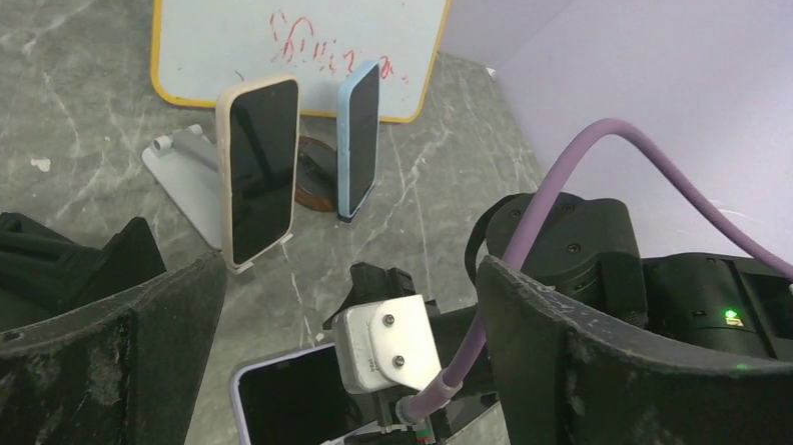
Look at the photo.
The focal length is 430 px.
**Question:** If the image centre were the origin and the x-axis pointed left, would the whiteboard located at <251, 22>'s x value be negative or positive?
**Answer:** positive

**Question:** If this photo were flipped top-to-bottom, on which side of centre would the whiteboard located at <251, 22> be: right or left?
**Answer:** left

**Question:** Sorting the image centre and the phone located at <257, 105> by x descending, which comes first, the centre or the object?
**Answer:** the centre

